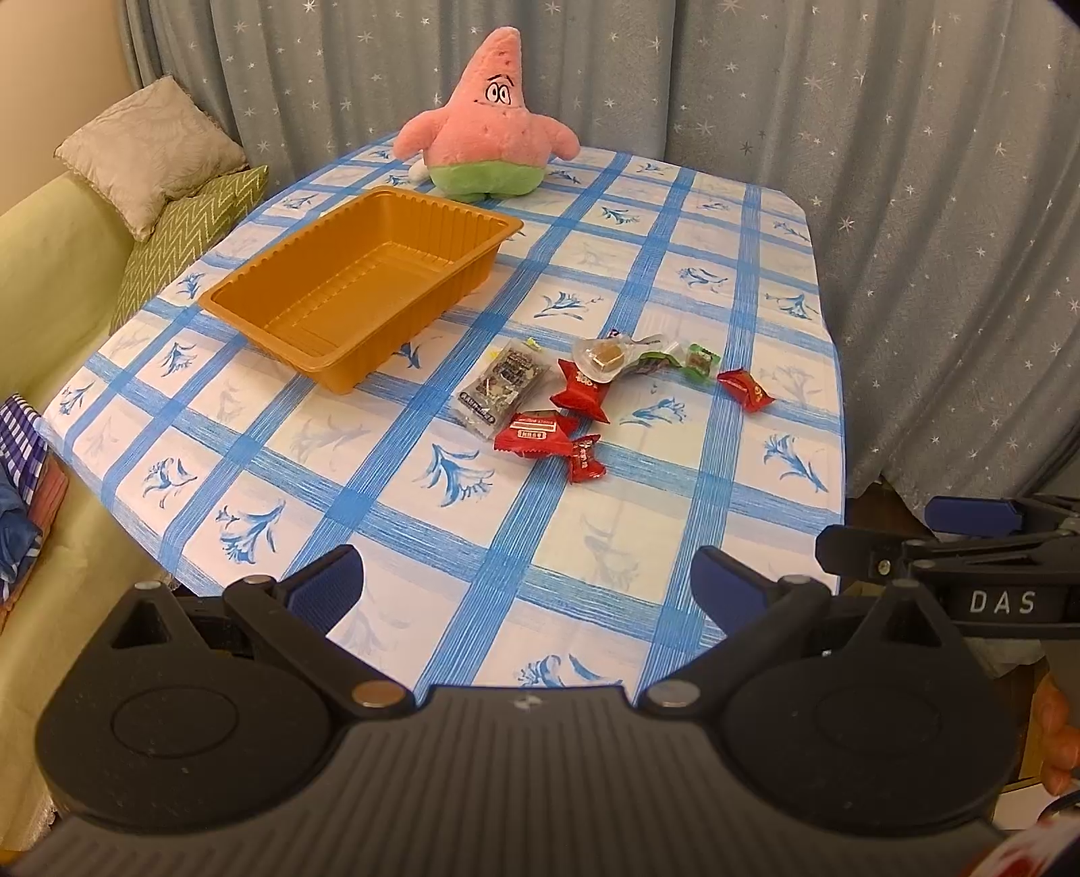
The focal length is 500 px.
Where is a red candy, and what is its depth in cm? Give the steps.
Pixel: (534, 434)
Edge pixels: (497, 434), (567, 434)
Apparent size = 567 - 497 = 70 px
Actual size ≈ 4.6 cm
Depth = focal length · actual size / apparent size = 500 · 4.6 / 70 = 32.9 cm
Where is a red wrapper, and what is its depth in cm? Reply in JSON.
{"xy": [736, 382], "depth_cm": 39.6}
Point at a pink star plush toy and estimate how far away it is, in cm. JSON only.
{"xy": [481, 144], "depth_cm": 55.1}
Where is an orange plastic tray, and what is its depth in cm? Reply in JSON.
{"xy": [335, 297], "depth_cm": 50.1}
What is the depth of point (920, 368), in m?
0.842
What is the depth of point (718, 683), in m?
0.061
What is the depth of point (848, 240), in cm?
78.7
